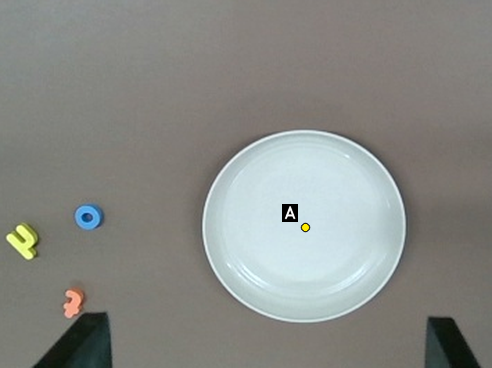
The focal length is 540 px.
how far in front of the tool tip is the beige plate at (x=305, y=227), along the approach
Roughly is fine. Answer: Approx. 37 cm
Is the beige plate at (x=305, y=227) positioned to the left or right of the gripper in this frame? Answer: Right
